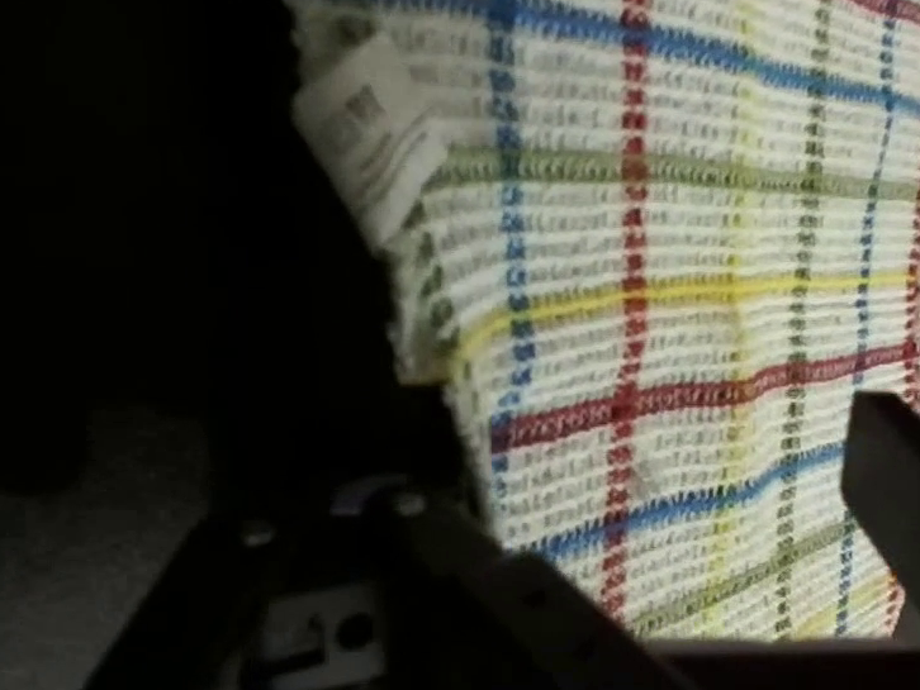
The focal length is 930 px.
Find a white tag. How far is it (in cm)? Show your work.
Location: (365, 122)
Endpoints: (334, 67), (415, 200)
Apparent size = sqrt((415 - 334)**2 + (200 - 67)**2) = 156 px
Real size ~ 2.5 cm
Depth = focal length * real size / apparent size = 930 * 2.5 / 156 = 14.9 cm
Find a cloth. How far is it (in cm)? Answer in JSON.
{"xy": [679, 56], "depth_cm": 21.2}
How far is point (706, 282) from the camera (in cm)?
22.8
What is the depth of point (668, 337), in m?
0.219
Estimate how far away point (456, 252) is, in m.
0.170
